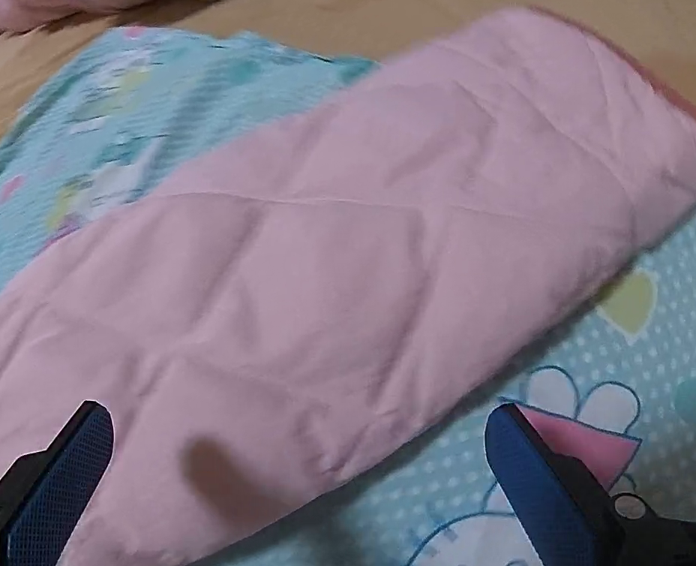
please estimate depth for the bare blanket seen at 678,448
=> 10.8 centimetres
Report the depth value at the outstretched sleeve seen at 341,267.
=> 13.8 centimetres
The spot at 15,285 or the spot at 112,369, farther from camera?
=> the spot at 15,285
